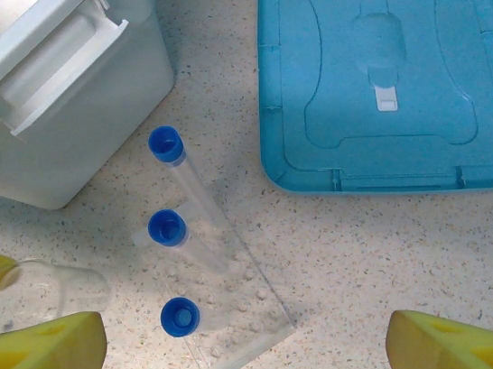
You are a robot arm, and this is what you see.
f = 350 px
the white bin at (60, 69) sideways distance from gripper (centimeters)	left 11.4
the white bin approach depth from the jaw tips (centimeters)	16.4
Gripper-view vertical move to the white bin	up
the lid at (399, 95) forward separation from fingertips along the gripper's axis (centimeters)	28.0
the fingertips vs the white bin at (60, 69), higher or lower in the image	lower
